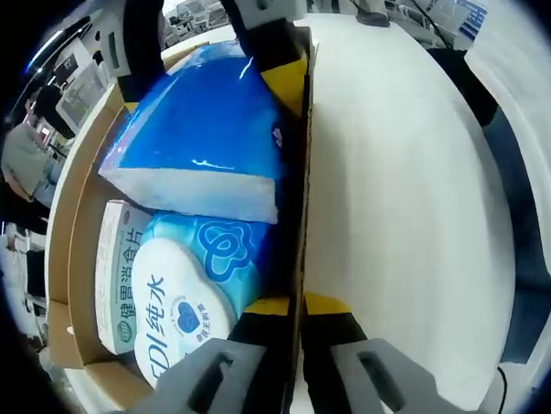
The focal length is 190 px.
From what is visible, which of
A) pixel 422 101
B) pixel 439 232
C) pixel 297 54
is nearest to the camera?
pixel 297 54

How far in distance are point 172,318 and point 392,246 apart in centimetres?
15.2

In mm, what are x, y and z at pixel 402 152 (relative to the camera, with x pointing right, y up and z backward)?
(118, 52, -146)

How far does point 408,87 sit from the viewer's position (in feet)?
0.569

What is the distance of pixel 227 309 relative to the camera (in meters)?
0.076

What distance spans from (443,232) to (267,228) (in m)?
0.148

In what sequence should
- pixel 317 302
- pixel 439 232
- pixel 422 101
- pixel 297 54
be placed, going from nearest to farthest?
pixel 297 54 < pixel 317 302 < pixel 439 232 < pixel 422 101

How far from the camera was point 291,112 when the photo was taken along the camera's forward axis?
93 mm

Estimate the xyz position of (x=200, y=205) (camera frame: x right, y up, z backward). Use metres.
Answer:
(-0.039, 0.001, -0.094)

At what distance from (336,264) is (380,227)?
45 millimetres

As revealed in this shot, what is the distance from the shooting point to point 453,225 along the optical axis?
0.375 ft

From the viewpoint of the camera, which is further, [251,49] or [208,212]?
[208,212]

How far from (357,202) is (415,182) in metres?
0.061

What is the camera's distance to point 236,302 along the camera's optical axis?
81 mm

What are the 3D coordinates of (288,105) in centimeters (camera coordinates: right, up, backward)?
(0.6, 5.2, -8.8)

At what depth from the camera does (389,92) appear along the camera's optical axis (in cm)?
17.3

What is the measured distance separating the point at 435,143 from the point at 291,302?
205 millimetres

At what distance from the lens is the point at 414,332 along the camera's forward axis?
0.095 metres

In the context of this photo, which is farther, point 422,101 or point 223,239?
point 422,101

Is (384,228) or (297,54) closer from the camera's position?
(297,54)

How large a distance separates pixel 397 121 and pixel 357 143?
6.2 cm

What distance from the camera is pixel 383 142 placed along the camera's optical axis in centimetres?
15.2

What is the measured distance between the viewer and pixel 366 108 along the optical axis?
16.9cm
